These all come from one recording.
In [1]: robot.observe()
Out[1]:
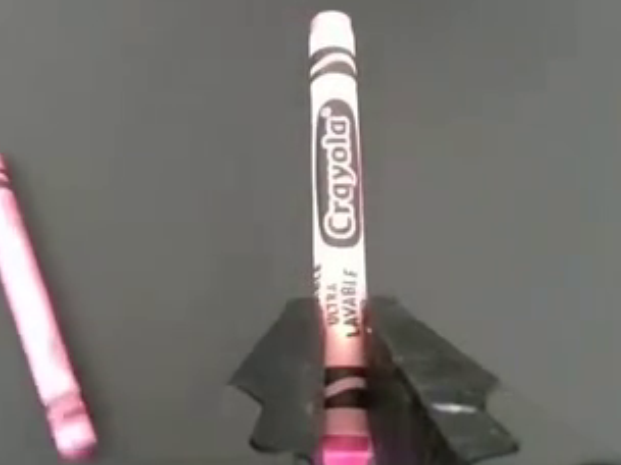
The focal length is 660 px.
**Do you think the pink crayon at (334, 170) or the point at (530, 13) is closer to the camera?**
the pink crayon at (334, 170)

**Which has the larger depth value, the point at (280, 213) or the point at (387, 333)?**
the point at (280, 213)

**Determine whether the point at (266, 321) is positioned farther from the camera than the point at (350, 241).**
yes

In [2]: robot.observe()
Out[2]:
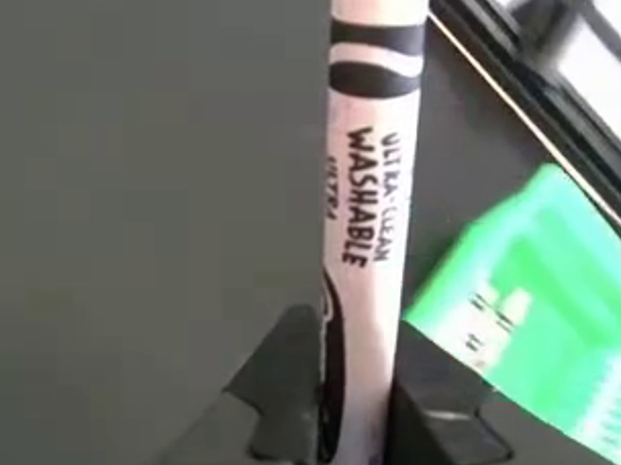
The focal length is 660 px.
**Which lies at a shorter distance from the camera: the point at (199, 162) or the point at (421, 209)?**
the point at (199, 162)

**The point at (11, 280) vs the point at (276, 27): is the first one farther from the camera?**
no

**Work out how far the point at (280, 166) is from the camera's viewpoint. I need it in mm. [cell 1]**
approx. 187 mm

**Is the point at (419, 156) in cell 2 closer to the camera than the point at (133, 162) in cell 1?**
no

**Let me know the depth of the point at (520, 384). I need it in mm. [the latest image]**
approx. 319 mm

